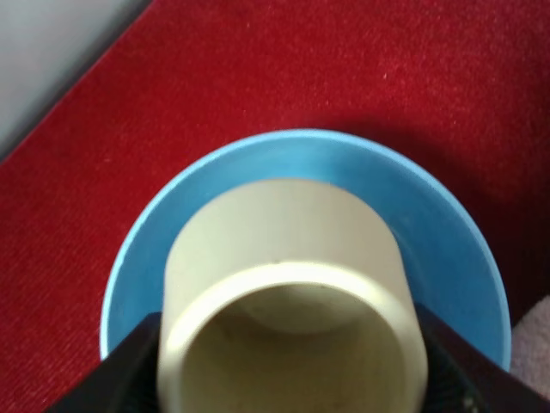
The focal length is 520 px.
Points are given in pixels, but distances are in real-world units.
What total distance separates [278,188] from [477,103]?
0.113 metres

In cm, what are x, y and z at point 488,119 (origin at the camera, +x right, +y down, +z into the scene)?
(7.3, -3.1, 18.3)

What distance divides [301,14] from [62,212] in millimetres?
115

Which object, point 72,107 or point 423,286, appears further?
point 72,107

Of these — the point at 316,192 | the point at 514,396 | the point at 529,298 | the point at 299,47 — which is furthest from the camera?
the point at 299,47

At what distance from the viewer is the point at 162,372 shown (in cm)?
8.7

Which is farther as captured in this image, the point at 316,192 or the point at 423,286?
the point at 423,286

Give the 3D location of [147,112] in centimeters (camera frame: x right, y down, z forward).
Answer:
(-5.0, -3.7, 19.8)

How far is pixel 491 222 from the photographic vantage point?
17.6 centimetres

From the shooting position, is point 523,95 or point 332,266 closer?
point 332,266

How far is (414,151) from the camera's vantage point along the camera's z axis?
0.183 meters

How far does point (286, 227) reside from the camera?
3.50 inches

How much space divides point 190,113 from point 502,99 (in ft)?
0.366

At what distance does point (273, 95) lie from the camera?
193 millimetres

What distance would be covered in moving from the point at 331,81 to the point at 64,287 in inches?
4.76

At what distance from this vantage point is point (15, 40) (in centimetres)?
20.1

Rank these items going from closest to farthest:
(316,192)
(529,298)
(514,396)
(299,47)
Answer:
1. (514,396)
2. (316,192)
3. (529,298)
4. (299,47)

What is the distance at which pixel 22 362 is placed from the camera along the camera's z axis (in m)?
0.183

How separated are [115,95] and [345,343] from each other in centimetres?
13.3

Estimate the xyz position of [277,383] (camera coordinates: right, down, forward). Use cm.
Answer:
(-0.1, 4.0, 11.9)

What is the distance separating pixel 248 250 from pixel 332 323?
51mm

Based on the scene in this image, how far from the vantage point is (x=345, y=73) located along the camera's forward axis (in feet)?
0.628

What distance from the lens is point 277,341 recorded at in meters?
0.128
